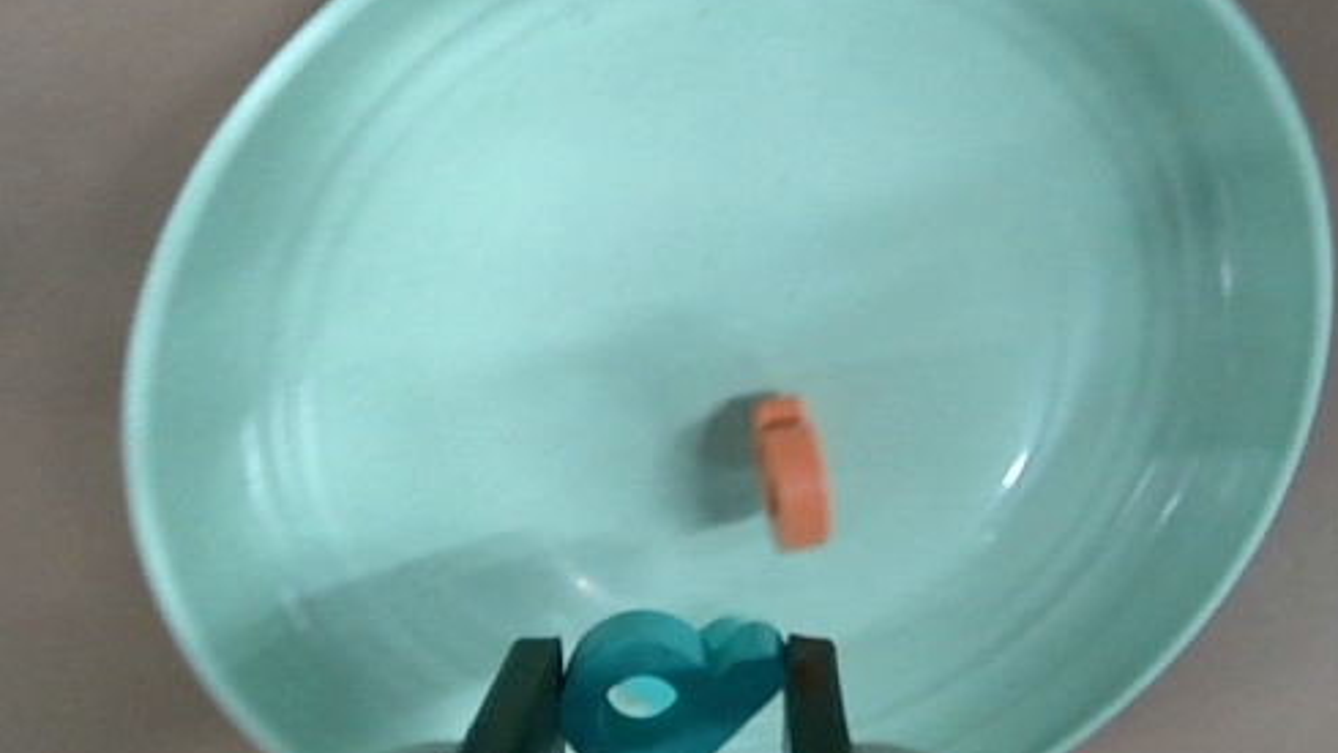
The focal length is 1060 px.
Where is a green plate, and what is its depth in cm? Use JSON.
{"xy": [413, 205], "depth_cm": 16.2}
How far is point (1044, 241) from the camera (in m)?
0.191
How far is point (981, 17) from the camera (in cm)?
16.6
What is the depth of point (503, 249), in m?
0.170
